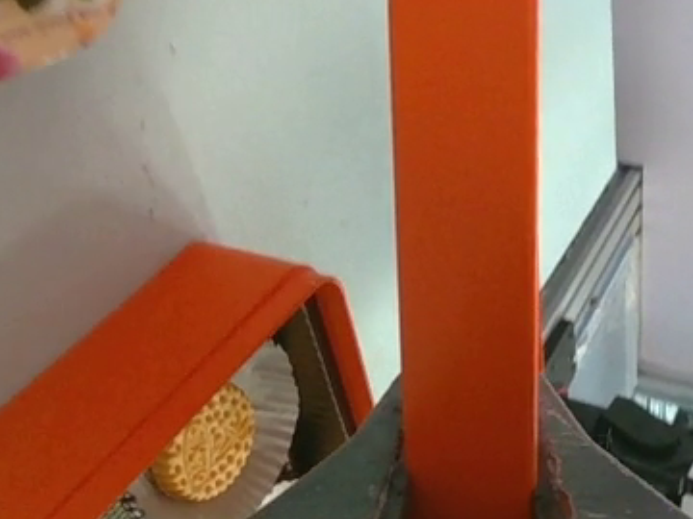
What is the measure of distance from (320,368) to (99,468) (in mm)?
113

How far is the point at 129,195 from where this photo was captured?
0.980 feet

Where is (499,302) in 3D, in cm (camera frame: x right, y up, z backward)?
(1.7, -0.5, -8.9)

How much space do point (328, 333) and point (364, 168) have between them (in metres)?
0.117

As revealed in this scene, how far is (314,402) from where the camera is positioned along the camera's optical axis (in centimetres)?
35.8

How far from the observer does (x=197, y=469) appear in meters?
0.327

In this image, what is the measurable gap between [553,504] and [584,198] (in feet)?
2.084

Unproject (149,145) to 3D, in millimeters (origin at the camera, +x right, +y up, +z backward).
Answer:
(-66, 39, -301)

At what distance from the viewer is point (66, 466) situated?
246 mm

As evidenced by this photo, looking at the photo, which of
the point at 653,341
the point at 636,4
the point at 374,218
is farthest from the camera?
the point at 653,341

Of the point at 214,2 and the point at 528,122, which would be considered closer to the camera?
the point at 528,122

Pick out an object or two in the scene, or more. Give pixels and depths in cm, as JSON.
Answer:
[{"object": "box", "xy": [104, 387], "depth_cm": 27.0}]

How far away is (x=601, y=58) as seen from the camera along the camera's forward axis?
66.0 centimetres

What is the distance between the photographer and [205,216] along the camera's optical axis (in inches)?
12.94

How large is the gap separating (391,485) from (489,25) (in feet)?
0.166

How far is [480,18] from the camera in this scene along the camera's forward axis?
8.2cm

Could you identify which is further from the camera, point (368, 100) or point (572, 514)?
point (368, 100)

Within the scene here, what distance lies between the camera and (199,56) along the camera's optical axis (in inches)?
12.25
